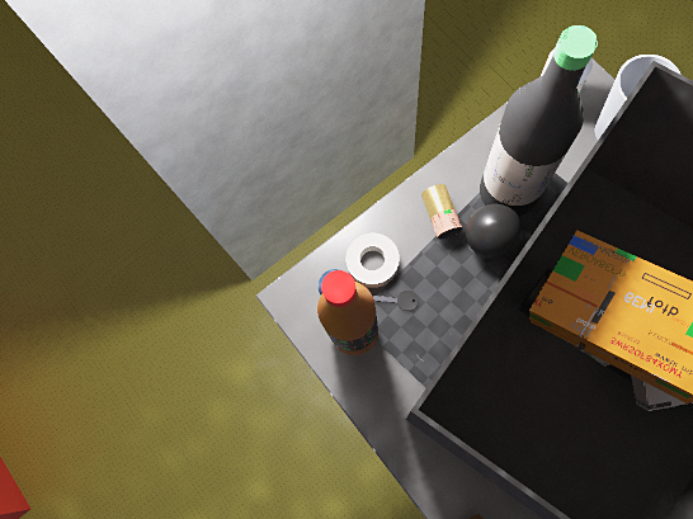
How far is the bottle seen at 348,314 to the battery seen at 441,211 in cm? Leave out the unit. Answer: 24.1
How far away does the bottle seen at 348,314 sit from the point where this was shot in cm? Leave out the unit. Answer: 58.2
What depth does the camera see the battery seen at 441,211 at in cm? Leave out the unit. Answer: 76.3
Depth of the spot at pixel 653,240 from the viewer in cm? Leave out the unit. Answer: 76.5
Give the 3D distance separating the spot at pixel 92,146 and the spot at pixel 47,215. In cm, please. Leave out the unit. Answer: 24.3
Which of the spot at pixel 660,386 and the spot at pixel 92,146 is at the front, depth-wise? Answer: spot at pixel 660,386
